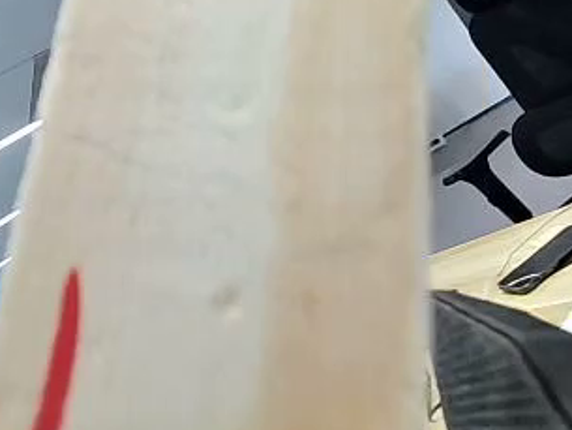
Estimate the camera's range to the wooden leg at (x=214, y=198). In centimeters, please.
6.1 cm.

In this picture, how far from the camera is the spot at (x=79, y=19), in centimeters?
7.2 cm.

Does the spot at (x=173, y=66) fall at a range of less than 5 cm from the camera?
No.

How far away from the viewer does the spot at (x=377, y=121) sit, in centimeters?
6.6 cm.

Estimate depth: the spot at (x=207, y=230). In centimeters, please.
5.9 cm.

